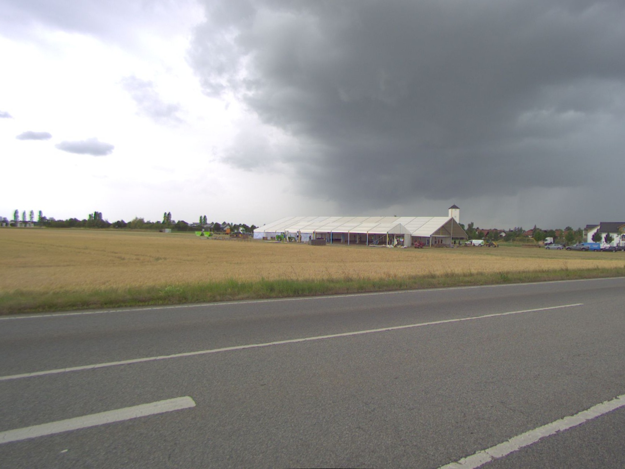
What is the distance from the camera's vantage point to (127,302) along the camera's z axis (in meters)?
8.69

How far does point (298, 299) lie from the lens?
935 centimetres

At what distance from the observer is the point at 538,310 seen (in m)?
8.06

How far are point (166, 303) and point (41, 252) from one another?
23.6 meters

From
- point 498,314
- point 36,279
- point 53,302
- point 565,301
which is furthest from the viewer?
point 36,279

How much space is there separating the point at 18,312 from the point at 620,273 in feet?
78.7

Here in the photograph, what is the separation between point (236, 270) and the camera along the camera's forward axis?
15921 millimetres

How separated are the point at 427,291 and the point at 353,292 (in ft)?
7.39

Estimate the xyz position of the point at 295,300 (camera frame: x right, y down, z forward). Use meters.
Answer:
(-0.38, 1.51, 9.16)

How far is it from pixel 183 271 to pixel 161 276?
1.70m

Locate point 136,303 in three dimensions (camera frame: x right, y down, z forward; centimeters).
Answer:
(-382, 144, 859)

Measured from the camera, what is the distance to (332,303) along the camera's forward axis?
888 centimetres

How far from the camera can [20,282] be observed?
11.6 m

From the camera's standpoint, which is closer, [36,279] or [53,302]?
[53,302]

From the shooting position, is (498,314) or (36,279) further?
(36,279)

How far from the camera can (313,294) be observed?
10333 mm

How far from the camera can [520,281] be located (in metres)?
13.9

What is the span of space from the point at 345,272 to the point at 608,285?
31.4ft

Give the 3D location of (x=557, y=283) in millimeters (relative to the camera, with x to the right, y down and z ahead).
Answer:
(8820, 1692, 13412)

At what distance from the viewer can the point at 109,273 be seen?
46.4ft

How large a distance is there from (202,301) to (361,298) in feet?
12.5

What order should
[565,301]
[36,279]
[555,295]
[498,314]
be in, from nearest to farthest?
[498,314], [565,301], [555,295], [36,279]

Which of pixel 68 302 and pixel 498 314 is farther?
pixel 68 302
